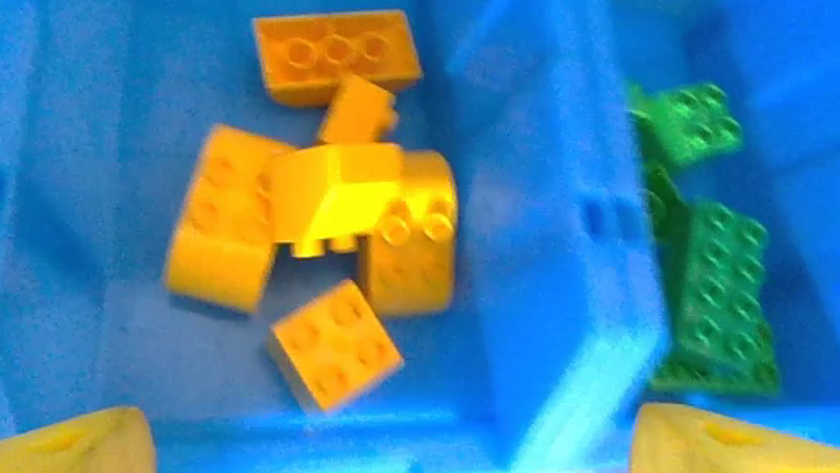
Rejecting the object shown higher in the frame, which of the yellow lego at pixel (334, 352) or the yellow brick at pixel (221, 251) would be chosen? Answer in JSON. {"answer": "the yellow lego"}
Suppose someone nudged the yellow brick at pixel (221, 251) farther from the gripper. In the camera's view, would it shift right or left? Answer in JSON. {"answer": "left"}
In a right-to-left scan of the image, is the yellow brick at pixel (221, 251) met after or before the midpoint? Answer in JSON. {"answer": "after"}
